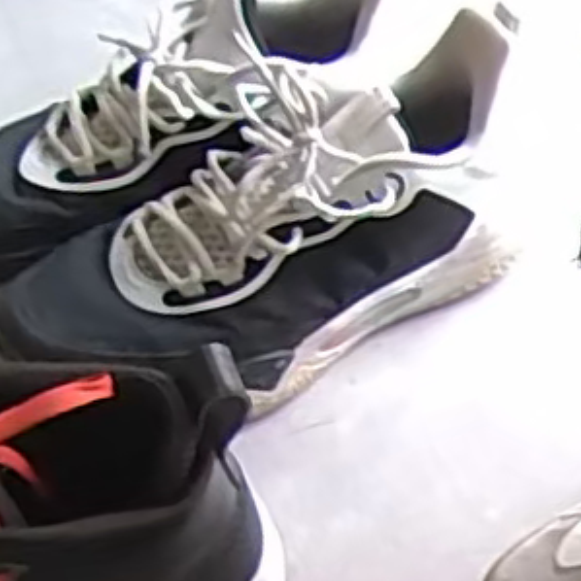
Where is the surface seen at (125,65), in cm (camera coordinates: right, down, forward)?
(-9.1, -12.5, 65.5)

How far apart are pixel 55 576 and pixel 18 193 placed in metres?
0.283

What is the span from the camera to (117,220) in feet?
2.026

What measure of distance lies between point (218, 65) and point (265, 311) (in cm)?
13.4

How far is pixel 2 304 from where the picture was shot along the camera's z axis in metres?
0.594

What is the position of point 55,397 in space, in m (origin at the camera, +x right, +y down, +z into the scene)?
(-0.084, 0.039, 0.425)

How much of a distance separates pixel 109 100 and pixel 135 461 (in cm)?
27.3

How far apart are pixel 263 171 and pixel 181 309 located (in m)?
0.080

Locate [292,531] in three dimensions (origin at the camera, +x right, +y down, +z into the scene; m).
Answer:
(0.001, 0.116, 0.556)

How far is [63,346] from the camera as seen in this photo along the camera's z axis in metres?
0.567

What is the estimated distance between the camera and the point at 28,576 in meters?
0.396

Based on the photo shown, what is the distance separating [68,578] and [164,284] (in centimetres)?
20.7

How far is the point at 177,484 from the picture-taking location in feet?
1.361

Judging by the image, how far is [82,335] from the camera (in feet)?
1.861

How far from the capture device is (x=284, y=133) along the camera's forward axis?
23.53 inches

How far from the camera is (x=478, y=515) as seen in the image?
0.563 m

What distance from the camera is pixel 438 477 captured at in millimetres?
581
